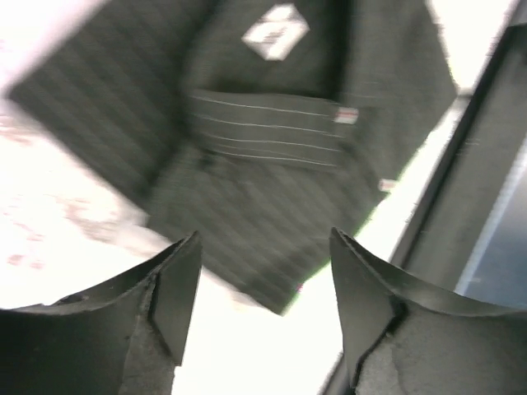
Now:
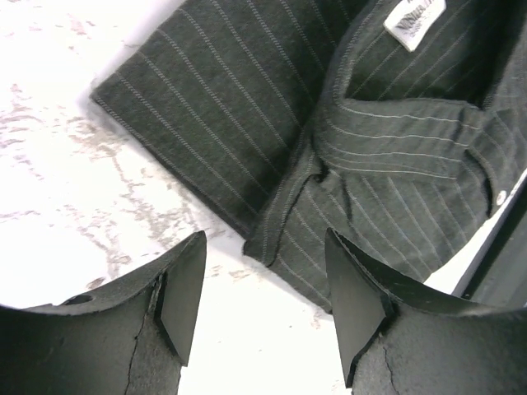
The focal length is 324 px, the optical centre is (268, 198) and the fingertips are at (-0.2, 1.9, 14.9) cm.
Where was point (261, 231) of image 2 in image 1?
[162, 208]
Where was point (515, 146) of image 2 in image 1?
[389, 140]
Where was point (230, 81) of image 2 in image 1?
[125, 84]
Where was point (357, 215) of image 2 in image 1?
[254, 197]
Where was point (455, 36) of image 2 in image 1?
[311, 49]
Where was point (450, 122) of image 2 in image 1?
[318, 116]
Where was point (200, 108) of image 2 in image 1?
[101, 104]
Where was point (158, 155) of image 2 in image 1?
[70, 144]
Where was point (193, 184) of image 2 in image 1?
[99, 168]
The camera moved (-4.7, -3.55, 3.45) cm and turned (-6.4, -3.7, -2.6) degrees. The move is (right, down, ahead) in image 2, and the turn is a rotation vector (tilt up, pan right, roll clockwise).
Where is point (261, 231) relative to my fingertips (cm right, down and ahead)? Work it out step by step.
Same point in image 1: (162, 208)
Lens distortion: small
With the camera's turn undone = (162, 208) rotated by (6.4, 3.7, 2.6) degrees = (185, 168)
Shift in x = 185 - 261 = -76 px
Pixels from centre = 185 - 268 = -83 px
Depth = (focal length * move right - pixels from centre * move ahead) / shift = (324 * (-4.7) - (-83) * 3.45) / (-76) = (-1522.8 - (-286.35)) / (-76) = -1236.45 / (-76) = 16.3 cm
Right of the camera = (x - centre x) * depth / focal length = (261 - 268) * 16.3 / 324 = -0.4 cm
Down from the camera = (y - centre y) * depth / focal length = (231 - 198) * 16.3 / 324 = 1.7 cm
Offset = (right, down, depth) - fingertips = (-0.4, 1.7, 16.3) - (-0.2, 1.9, 14.9) = (-0.2, -0.2, 1.4) cm
Between the fingers? maybe
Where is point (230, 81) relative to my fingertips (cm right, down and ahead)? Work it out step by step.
Same point in image 1: (125, 84)
Lens distortion: small
With the camera's turn undone = (125, 84) rotated by (6.4, 3.7, 2.6) degrees = (149, 39)
Shift in x = 149 - 230 = -81 px
Pixels from centre = 149 - 268 = -119 px
Depth = (focal length * move right - pixels from centre * move ahead) / shift = (324 * (-4.7) - (-119) * 3.45) / (-81) = (-1522.8 - (-410.55)) / (-81) = -1112.25 / (-81) = 13.7 cm
Right of the camera = (x - centre x) * depth / focal length = (230 - 268) * 13.7 / 324 = -1.6 cm
Down from the camera = (y - centre y) * depth / focal length = (81 - 198) * 13.7 / 324 = -4.9 cm
Offset = (right, down, depth) - fingertips = (-1.6, -4.9, 13.7) - (-0.2, 1.9, 14.9) = (-1.4, -6.8, -1.2) cm
Between the fingers? no
